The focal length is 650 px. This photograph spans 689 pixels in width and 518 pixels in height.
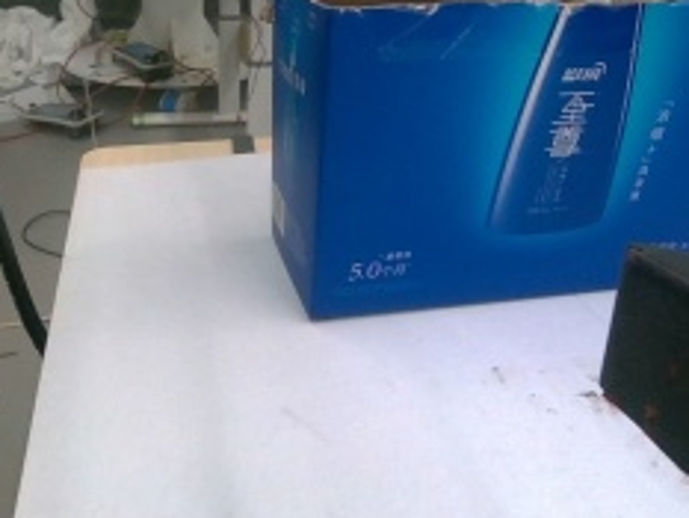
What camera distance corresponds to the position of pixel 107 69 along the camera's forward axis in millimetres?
2737

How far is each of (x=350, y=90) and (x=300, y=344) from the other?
0.14m

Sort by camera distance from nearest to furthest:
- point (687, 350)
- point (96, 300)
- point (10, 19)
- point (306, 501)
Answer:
point (687, 350)
point (306, 501)
point (96, 300)
point (10, 19)

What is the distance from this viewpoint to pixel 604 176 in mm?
393

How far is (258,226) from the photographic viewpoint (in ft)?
1.60

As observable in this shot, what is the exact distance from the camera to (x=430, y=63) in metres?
0.33

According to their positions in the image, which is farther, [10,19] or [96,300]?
[10,19]

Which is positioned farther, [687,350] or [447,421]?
[447,421]

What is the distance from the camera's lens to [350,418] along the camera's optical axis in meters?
0.32

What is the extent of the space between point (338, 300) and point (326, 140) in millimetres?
100

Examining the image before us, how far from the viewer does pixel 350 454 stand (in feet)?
1.00

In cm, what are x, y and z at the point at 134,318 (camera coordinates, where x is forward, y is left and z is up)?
(38.5, 12.9, -3.7)

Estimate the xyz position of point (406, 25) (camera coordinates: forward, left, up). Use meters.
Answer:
(0.312, -0.029, 0.112)

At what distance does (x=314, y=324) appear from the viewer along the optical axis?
387 millimetres

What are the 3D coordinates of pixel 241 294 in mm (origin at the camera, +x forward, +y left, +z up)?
(411, 67, -23)

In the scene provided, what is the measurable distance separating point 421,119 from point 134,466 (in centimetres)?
22.2

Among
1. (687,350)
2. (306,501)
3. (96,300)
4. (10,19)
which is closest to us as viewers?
(687,350)

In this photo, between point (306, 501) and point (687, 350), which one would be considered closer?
point (687, 350)

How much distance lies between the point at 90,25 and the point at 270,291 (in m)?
2.82

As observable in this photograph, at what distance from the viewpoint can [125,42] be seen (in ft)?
8.97

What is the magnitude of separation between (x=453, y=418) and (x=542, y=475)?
0.147 ft

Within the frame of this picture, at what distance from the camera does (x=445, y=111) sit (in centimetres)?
34.2

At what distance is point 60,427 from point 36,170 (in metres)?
2.26
